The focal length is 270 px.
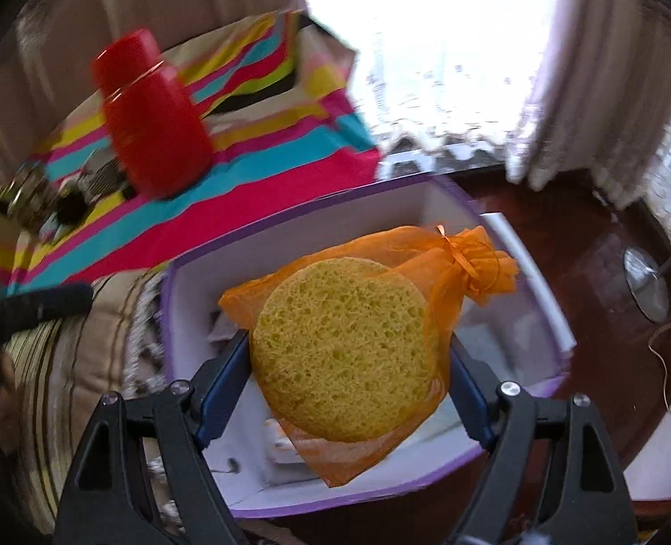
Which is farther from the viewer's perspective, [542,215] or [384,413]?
[542,215]

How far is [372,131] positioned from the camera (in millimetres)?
874

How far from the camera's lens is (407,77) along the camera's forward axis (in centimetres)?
69.4

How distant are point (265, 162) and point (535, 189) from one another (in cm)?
113.5

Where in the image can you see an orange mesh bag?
(342, 350)

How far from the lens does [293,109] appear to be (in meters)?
0.38

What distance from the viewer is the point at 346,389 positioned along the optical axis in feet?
0.30

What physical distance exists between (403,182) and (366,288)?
0.20 m

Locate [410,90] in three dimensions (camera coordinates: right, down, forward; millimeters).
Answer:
(246, -600, 740)

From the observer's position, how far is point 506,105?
0.80m

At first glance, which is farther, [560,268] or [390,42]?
[560,268]

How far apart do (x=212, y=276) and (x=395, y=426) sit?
252 mm

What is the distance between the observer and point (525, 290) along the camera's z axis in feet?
0.65

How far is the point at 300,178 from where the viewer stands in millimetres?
297

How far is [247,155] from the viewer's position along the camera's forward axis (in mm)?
335

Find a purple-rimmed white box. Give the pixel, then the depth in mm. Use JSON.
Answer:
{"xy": [169, 292], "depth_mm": 229}

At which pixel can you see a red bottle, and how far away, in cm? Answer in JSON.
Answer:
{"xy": [151, 119], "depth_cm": 22.3}

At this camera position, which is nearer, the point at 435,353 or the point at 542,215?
the point at 435,353

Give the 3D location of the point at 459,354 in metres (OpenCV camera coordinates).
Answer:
(0.046, 0.031, 0.093)

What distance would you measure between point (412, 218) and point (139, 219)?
36.7 centimetres
